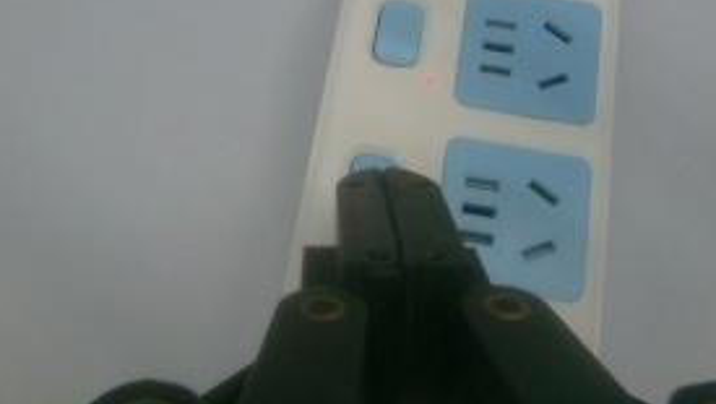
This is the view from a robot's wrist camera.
Right or left: which direction should I push the power strip to close its gap with the photo's centre line? Answer in JSON.
Answer: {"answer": "left"}
Which side edge of the image, left or right, would the power strip reach first if pushed sideways along the shortest route out? Answer in JSON.
Answer: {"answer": "right"}
